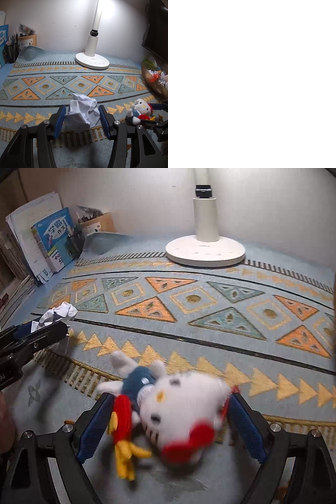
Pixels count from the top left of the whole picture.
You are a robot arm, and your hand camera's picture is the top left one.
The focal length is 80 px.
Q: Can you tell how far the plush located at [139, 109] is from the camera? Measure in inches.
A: 5.7 in
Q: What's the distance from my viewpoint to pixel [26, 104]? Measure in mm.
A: 143 mm
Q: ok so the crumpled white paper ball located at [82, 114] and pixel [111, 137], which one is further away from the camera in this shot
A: the crumpled white paper ball located at [82, 114]
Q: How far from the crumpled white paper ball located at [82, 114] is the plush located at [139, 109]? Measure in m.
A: 0.141 m
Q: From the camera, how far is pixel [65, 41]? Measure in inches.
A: 14.1 in
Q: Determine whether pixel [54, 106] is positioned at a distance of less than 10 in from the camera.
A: yes
